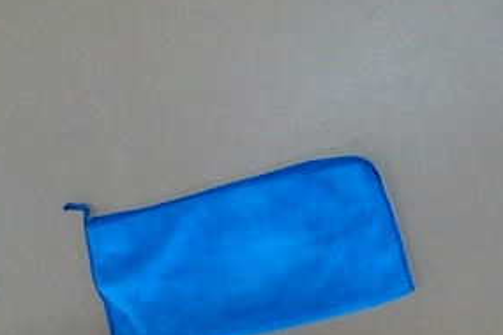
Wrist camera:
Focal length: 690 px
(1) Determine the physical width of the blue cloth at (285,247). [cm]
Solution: 14.5 cm
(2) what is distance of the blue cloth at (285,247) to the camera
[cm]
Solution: 65.8 cm
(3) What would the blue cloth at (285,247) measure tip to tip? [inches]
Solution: 11.6 in
